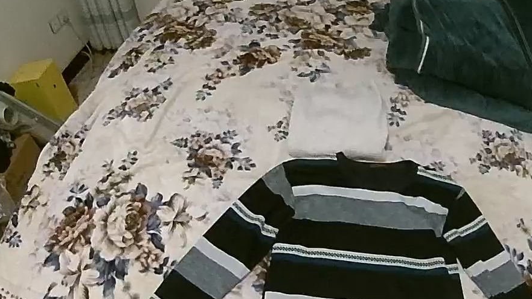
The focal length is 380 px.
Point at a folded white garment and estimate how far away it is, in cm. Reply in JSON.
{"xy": [337, 121], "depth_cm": 97.6}
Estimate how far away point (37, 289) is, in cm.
72.7
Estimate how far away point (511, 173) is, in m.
0.960
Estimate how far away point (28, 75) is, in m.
1.405
